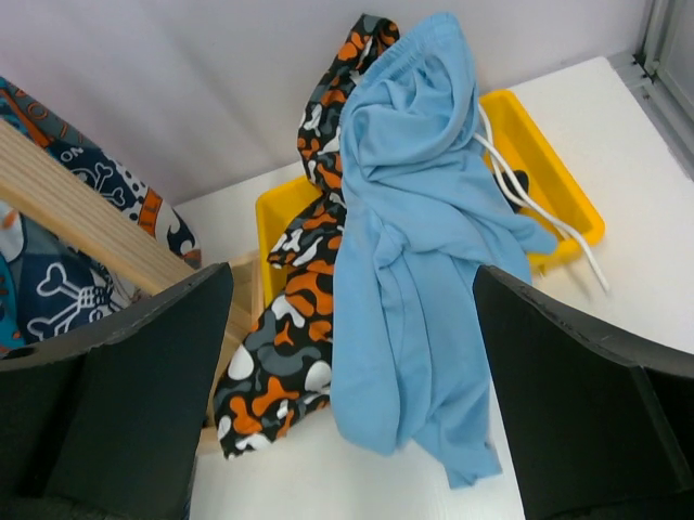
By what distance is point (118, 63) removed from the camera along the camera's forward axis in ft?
1.731

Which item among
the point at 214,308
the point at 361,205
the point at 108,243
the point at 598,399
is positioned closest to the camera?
the point at 598,399

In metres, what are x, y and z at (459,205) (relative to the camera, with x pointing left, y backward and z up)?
(-0.111, -0.426, 0.054)

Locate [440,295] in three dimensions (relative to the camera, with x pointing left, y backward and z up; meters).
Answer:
(-0.089, -0.408, -0.036)

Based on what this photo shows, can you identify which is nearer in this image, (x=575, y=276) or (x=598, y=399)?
(x=598, y=399)

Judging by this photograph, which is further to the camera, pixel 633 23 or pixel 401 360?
pixel 633 23

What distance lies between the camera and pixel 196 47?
52.5cm

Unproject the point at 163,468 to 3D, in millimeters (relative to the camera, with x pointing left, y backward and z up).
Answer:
(47, -105, -54)

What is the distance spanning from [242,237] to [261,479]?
347mm

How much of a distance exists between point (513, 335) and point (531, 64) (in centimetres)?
61.2

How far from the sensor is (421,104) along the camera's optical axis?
0.447 meters

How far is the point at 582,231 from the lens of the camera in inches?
18.86

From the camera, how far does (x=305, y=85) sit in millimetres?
585

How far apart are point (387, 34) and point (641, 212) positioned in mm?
384

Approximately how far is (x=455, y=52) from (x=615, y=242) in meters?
0.294

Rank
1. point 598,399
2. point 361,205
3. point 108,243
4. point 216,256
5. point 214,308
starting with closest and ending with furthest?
point 598,399 < point 214,308 < point 108,243 < point 361,205 < point 216,256

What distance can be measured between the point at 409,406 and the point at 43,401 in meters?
0.376

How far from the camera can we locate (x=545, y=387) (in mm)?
101

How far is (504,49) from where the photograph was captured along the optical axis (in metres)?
0.581

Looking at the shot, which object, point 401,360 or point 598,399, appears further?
point 401,360

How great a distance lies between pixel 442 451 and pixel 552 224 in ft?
0.941

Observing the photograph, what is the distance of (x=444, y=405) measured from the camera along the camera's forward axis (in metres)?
0.405

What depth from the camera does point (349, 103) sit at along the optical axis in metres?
0.480
